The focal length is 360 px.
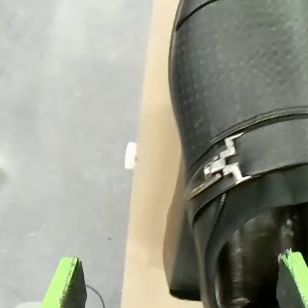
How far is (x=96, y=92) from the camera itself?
3.899 feet

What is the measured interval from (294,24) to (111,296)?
116.6cm

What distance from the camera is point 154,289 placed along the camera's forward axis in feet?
1.046

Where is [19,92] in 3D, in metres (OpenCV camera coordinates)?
(-0.473, -0.216, 1.186)

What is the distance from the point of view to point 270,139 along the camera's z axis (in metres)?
0.150

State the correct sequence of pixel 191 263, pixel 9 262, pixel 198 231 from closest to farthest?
pixel 198 231 → pixel 191 263 → pixel 9 262

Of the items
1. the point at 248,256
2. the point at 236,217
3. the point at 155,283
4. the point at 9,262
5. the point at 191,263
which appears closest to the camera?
the point at 236,217

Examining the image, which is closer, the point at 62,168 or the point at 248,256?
the point at 248,256

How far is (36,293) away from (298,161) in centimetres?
123.5

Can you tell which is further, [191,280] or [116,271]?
[116,271]

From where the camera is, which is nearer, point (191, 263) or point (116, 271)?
point (191, 263)

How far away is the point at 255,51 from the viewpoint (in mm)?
169

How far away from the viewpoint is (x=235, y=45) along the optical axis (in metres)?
0.173

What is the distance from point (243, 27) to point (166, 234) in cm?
18.7

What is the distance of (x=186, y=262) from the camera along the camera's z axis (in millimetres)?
251

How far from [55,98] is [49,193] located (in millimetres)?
323

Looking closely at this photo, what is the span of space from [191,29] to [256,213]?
0.346 ft

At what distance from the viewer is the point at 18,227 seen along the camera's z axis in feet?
3.850

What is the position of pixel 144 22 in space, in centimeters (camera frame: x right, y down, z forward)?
(-3.7, -46.0, 119.5)

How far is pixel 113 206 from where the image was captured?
1.179m

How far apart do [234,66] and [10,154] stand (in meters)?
1.145

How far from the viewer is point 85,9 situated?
1196mm

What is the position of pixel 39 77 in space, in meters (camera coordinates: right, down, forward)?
(-0.401, -0.266, 1.188)
